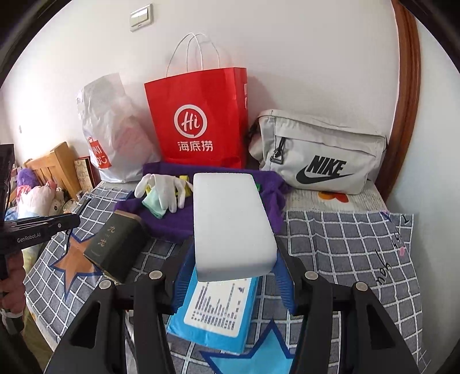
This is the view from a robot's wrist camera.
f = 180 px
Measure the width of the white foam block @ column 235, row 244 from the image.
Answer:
About 0.047 m, judging by the image.
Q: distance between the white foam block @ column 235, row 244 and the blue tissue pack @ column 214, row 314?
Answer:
About 0.130 m apart.
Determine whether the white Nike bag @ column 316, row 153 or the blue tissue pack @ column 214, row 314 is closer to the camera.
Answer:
The blue tissue pack sits closer.
